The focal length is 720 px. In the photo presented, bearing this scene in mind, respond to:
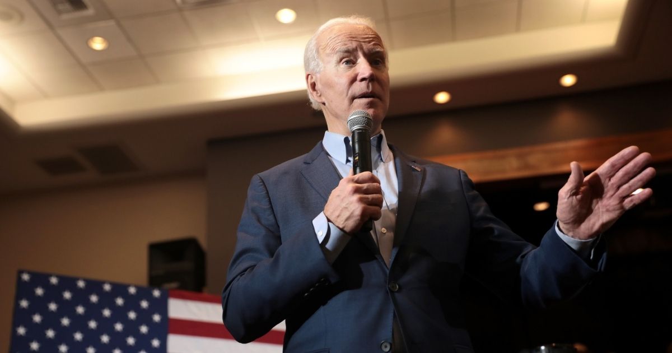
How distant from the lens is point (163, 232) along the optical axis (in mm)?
6707

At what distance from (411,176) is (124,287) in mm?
2859

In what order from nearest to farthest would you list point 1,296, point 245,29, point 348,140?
point 348,140, point 245,29, point 1,296

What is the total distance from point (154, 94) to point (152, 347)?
2.50 metres

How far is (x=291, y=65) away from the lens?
18.5ft

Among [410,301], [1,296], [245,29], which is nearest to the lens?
[410,301]

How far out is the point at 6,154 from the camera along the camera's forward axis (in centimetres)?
614

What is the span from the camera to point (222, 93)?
18.6 ft

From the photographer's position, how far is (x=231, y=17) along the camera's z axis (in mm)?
5059

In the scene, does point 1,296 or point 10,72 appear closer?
point 10,72

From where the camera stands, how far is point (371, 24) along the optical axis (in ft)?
6.70

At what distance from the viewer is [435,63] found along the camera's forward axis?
18.1 ft

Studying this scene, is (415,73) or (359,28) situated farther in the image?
(415,73)

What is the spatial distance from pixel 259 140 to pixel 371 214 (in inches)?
195

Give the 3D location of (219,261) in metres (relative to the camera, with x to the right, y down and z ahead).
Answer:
(-0.93, 0.68, 5.73)

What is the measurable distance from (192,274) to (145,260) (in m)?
1.16

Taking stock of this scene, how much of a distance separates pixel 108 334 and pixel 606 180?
3.21 m

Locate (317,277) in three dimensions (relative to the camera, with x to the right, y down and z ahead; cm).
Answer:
(-3, 19, 134)

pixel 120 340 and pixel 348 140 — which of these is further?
pixel 120 340

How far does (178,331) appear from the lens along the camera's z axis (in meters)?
4.01

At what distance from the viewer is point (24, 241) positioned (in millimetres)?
6844

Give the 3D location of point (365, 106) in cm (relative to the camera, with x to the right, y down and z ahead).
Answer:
(7, -16, 168)

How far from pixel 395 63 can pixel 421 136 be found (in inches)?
27.6
